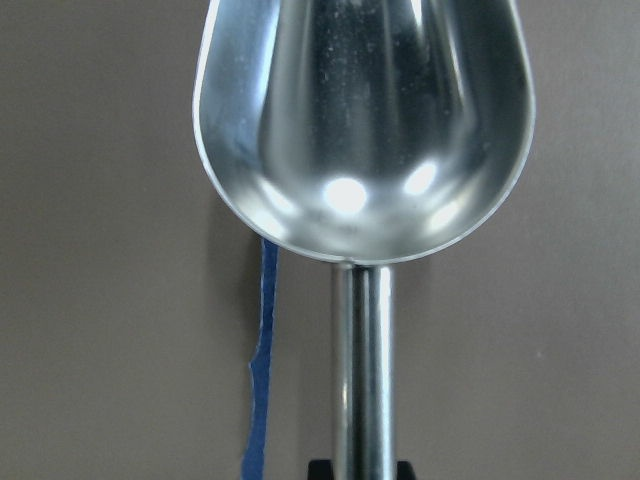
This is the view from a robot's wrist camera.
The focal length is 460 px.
What's the camera's distance to the surface at 263,294 (centimetres)?
Answer: 20
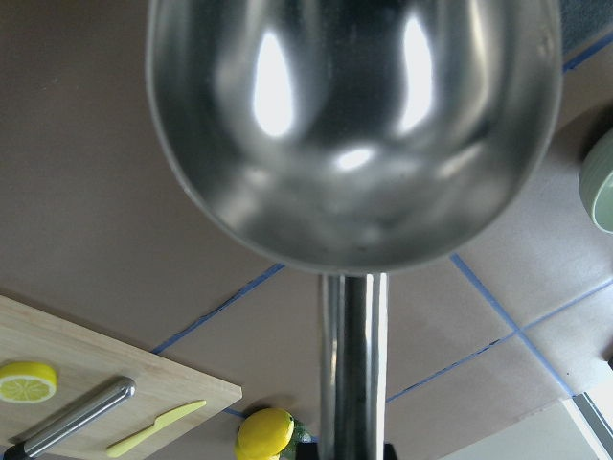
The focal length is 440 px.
What's the camera's distance to the surface at 481,50 (centimetres)?
Answer: 13
